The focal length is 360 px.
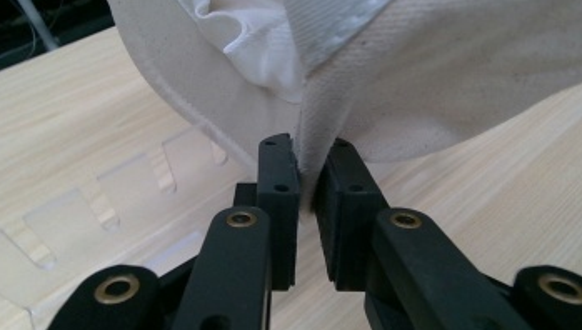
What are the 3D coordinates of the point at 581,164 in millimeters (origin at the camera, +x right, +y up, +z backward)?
(210, 1, -267)

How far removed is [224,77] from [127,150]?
15.2cm

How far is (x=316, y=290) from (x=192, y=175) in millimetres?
104

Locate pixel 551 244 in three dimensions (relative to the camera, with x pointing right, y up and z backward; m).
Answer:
(0.161, -0.049, -0.227)

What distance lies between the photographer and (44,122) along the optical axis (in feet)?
1.02

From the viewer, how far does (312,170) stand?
10.1 cm

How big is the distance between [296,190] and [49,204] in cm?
15.2

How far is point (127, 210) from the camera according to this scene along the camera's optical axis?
0.21 metres

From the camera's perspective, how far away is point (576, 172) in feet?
0.86

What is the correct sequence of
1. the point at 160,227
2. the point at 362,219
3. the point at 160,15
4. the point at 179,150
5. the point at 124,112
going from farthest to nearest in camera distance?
the point at 124,112
the point at 160,227
the point at 179,150
the point at 160,15
the point at 362,219

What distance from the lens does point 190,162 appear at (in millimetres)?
221

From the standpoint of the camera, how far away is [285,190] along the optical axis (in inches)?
3.43

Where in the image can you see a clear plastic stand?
(52, 234)

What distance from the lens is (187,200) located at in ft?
0.79

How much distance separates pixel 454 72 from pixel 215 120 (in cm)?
12.0

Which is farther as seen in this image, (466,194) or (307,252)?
(466,194)

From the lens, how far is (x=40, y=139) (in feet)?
0.98

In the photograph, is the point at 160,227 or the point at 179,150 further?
the point at 160,227
